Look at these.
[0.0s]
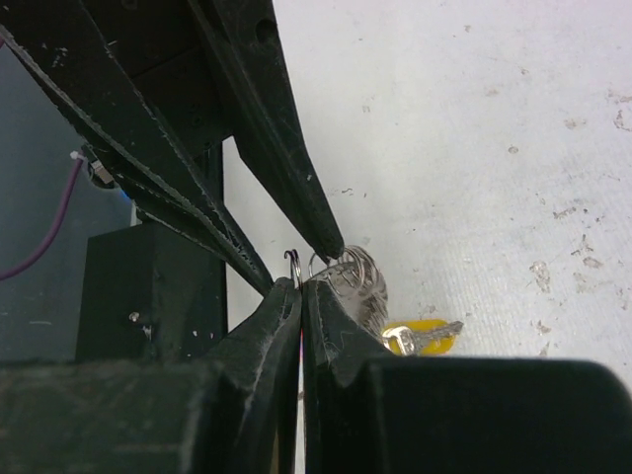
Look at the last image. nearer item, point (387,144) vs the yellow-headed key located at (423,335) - The yellow-headed key located at (423,335).
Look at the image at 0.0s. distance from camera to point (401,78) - 38.4 centimetres.
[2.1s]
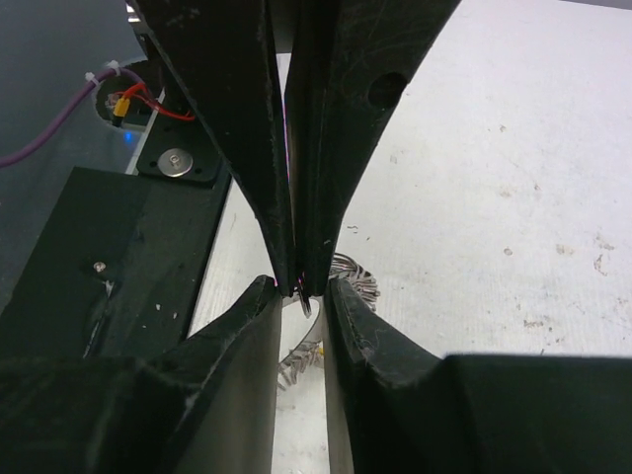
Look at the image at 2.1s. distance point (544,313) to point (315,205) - 29.4 centimetres.
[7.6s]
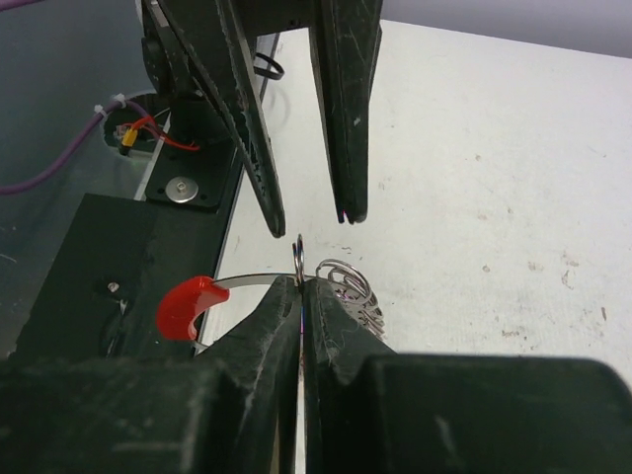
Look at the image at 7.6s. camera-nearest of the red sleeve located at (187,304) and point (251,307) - The red sleeve located at (187,304).
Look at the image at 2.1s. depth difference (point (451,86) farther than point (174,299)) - 12.5 centimetres.
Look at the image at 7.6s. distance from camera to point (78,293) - 34.6 centimetres.
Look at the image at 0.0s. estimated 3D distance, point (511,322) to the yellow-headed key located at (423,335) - 5.7 centimetres.
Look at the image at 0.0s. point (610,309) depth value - 26.7 centimetres.
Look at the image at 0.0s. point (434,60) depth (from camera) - 38.2 centimetres.
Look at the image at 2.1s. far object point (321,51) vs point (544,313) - Point (544,313).
